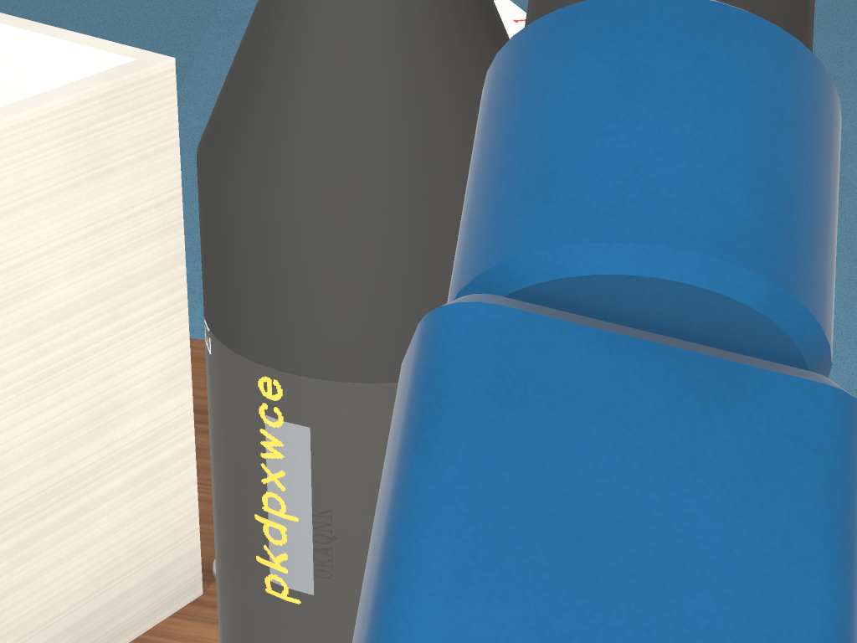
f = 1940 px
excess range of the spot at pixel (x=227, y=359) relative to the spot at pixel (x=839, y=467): 152 mm.
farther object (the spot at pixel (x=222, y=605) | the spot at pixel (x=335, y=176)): The spot at pixel (x=222, y=605).
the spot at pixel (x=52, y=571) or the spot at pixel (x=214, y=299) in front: The spot at pixel (x=214, y=299).
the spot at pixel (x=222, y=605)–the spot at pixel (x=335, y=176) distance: 119 mm.
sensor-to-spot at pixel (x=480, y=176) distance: 276 mm.
